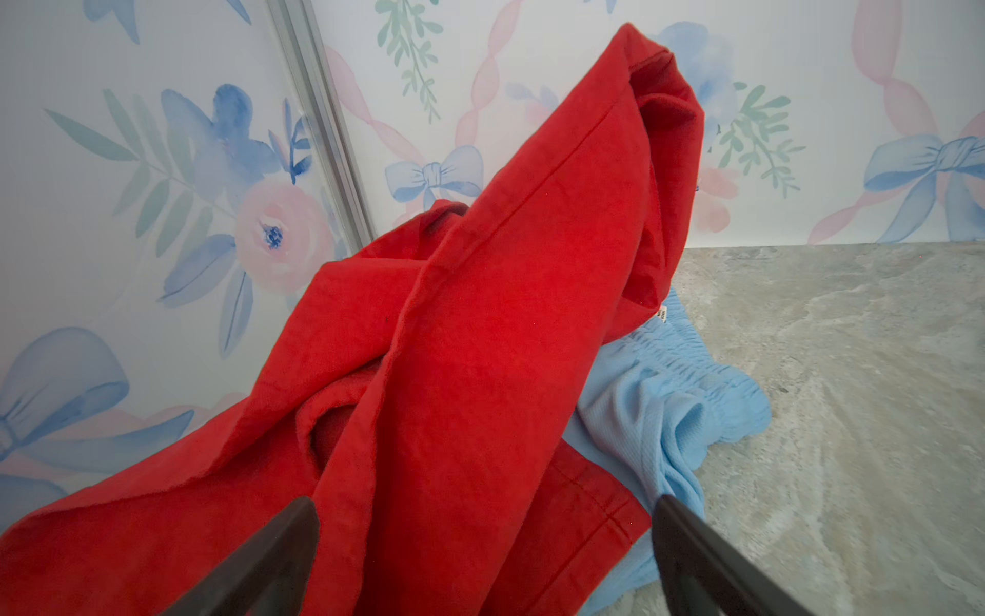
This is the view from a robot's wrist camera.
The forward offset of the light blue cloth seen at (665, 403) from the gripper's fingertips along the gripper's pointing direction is 3.3in.
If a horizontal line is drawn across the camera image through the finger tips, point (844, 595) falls below it.
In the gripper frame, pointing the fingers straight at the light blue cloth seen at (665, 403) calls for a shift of 3.9in right and 1.5in down.
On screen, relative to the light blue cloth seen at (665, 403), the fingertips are lower.
